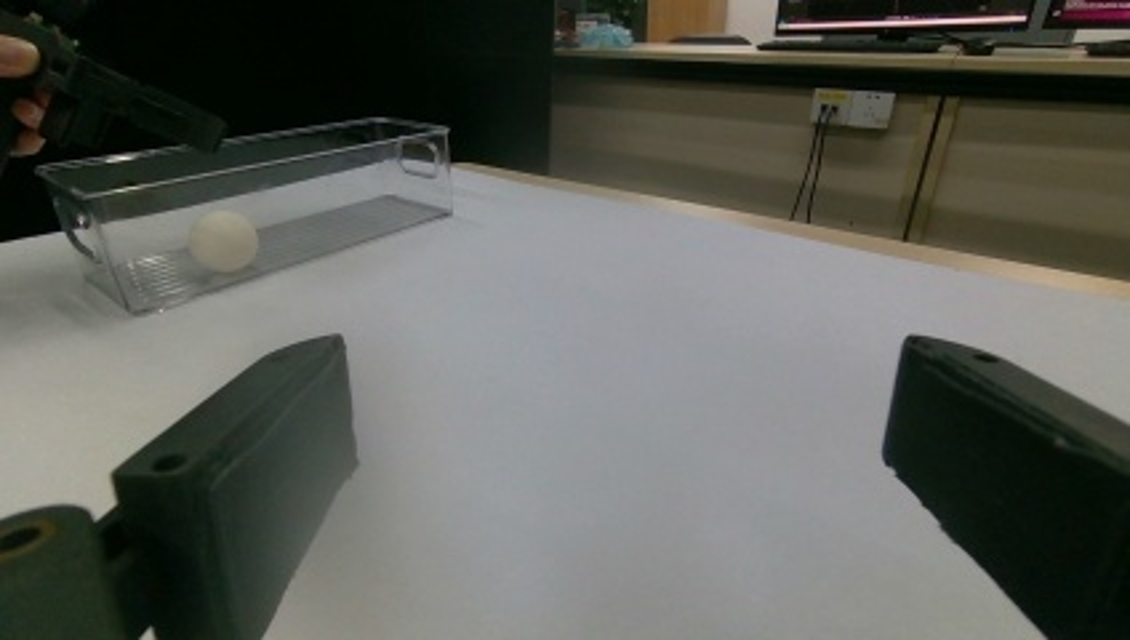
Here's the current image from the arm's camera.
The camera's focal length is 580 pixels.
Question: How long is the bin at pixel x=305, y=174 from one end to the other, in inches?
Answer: 10.0

